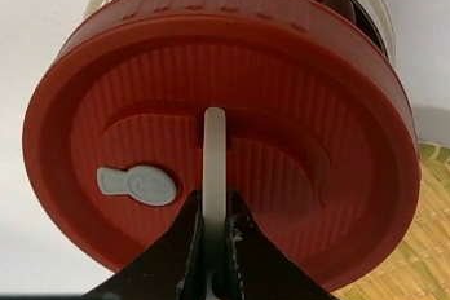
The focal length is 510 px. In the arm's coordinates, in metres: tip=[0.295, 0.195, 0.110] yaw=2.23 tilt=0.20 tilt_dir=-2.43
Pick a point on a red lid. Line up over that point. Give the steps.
Red lid: pixel (322, 160)
Going straight down, the gripper lands at: (218, 42)
Offset right in the image ~ 0.029 m
Offset up in the image ~ 0.015 m (measured parallel to the ground, though from here the point appears below the landing spot)
Image right, in the arm's axes = (cos(yaw), sin(yaw)) = (cos(2.23), sin(2.23)) = (-0.612, 0.790)
Image up, in the arm's axes = (-sin(yaw), cos(yaw)) = (-0.790, -0.612)
Move = offset right * image right + offset up * image up = 0.029 * (-0.612, 0.790) + 0.015 * (-0.790, -0.612) = (-0.030, 0.014) m
Goal = tip + move = (0.295, 0.195) + (-0.030, 0.014) = (0.265, 0.209) m
Length of the move = sqrt((-0.030)**2 + 0.014**2) = 0.033 m
Lined up to begin with (within 0.02 m)? 0.033 >= 0.02, so no
